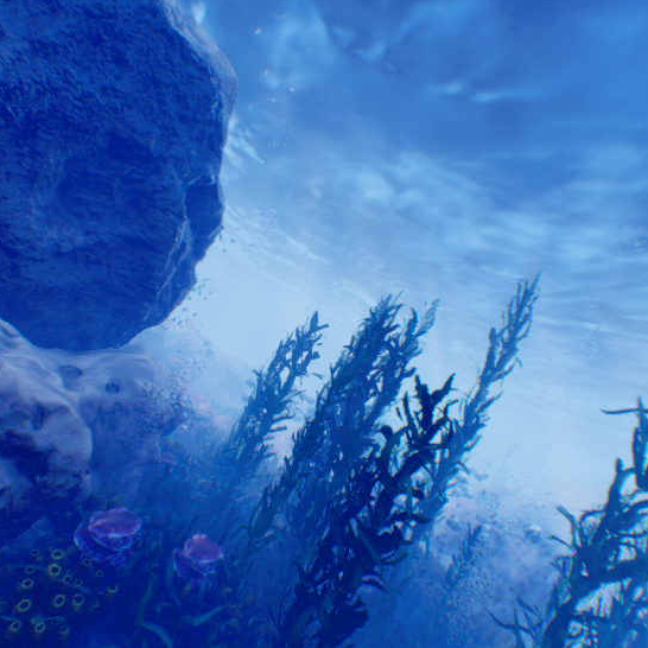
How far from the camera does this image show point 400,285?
85.4ft

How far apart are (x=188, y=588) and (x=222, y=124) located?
8.78 metres

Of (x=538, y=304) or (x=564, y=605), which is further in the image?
(x=538, y=304)

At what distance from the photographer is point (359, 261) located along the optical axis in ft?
83.9

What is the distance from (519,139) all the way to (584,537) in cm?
919

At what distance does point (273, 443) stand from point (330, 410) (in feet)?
39.2

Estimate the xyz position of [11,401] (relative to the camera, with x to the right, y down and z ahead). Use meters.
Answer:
(-4.32, 1.07, 5.00)

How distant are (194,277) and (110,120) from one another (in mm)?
4296

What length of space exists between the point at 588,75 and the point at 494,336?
552 centimetres

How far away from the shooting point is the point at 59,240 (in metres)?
6.88

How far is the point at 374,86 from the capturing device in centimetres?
1080

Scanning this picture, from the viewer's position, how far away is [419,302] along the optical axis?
27.5 meters

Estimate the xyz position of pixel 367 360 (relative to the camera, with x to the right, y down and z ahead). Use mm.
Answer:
(948, 815, 8573)

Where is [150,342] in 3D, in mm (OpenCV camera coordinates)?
(-9261, 977, 19668)

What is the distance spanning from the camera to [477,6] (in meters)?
7.71

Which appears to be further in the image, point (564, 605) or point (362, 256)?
point (362, 256)

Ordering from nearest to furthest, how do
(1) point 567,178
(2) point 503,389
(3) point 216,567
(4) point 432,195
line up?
(3) point 216,567 → (1) point 567,178 → (4) point 432,195 → (2) point 503,389

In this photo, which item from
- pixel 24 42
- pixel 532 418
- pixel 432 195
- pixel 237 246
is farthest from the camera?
pixel 532 418

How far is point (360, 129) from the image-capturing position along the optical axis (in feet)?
42.2

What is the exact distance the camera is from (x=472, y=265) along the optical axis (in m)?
18.2

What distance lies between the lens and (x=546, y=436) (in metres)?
60.5

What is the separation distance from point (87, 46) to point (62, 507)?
7537 millimetres

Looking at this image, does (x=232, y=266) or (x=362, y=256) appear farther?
(x=232, y=266)
